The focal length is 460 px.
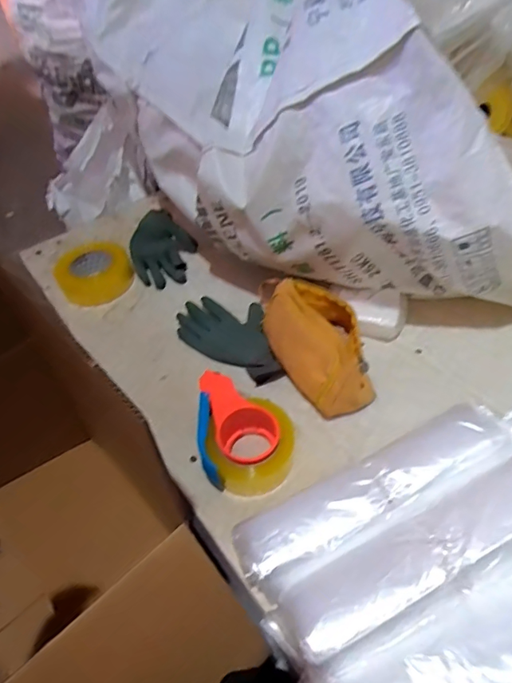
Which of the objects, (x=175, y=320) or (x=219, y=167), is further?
(x=175, y=320)

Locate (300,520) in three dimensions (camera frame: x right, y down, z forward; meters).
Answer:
(0.048, 0.193, 0.494)

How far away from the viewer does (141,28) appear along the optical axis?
2.975 feet

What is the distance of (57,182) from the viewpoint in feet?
3.406

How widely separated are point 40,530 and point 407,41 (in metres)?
1.010

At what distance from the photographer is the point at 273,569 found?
46.9 cm

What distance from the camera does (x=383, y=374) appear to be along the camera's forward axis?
689 millimetres

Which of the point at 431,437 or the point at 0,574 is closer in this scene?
the point at 431,437

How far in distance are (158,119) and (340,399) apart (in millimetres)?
572

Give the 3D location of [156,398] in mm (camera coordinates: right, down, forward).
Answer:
(-153, 88, 707)

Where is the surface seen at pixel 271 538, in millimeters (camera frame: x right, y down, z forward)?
(16, 207, 483)

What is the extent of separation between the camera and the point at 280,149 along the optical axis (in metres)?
0.622

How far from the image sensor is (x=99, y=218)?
105.9cm

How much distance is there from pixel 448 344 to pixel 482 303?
0.382 feet

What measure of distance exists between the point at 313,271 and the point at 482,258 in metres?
0.234

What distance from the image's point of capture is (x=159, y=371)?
0.733 metres

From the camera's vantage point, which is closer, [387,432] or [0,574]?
[387,432]

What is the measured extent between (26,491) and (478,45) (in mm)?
1169

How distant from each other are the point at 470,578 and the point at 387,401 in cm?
25.8

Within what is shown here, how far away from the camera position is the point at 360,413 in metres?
0.645

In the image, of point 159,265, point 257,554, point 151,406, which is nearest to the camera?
point 257,554

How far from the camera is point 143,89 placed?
0.826 metres

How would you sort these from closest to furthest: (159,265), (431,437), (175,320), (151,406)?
(431,437), (151,406), (175,320), (159,265)
